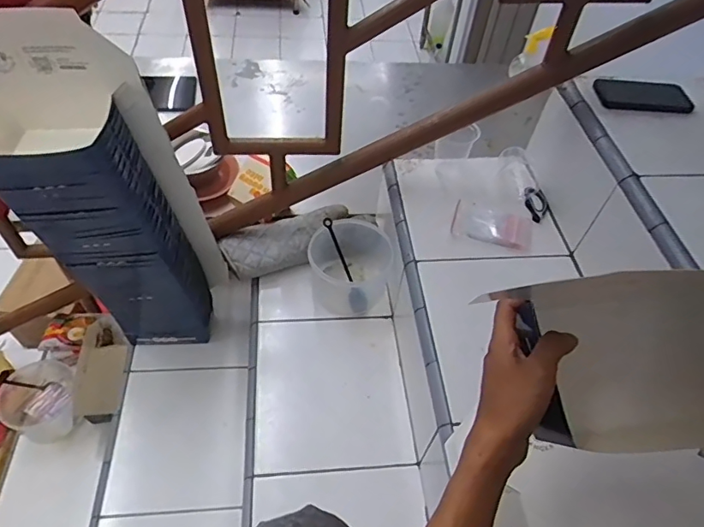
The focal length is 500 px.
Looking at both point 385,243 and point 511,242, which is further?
point 385,243

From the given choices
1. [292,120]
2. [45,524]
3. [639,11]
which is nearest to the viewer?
[639,11]

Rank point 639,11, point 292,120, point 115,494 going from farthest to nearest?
point 292,120
point 115,494
point 639,11

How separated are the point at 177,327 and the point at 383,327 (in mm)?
454

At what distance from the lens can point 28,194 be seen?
734mm

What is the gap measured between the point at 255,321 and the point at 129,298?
26.0 cm

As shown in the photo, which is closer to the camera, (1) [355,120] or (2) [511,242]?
(2) [511,242]

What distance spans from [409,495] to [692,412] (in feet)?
1.578

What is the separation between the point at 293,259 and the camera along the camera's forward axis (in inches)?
41.23

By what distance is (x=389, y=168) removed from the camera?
3.441 feet

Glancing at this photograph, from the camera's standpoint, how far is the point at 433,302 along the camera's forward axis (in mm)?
835

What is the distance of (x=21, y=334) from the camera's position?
175.4 centimetres

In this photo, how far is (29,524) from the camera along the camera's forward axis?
108.0cm

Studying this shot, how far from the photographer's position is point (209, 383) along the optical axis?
109.1cm

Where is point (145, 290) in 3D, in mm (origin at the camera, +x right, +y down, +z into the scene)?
(-416, 54, 1002)

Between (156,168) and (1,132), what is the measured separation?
22.8 centimetres

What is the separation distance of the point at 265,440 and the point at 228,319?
0.381 m

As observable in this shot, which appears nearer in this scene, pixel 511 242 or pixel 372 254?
pixel 511 242

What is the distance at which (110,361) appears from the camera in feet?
4.004

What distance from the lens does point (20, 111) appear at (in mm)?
754

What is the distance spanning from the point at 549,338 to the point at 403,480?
21.37 inches

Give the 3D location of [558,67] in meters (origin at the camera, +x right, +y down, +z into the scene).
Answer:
(0.367, -0.349, 0.884)

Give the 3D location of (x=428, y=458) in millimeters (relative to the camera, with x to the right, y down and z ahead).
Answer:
(131, 335, 852)
